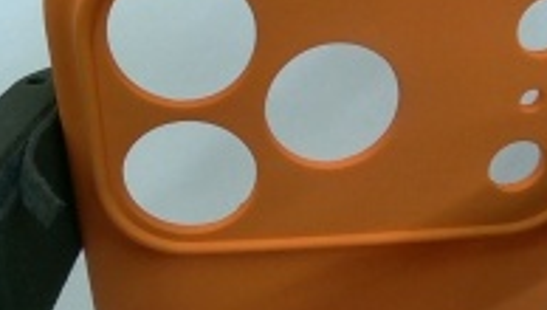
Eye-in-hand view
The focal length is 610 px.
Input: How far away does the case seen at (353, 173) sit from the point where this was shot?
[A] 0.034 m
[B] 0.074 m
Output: B
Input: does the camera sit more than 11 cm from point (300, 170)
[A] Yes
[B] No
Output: B
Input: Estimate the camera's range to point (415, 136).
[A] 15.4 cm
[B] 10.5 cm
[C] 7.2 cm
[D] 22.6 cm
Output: C
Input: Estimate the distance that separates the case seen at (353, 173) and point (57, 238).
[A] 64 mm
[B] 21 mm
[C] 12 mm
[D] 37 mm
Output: D
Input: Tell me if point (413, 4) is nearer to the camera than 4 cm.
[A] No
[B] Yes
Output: A
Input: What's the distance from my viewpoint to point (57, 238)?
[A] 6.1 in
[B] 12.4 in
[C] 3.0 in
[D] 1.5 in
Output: C
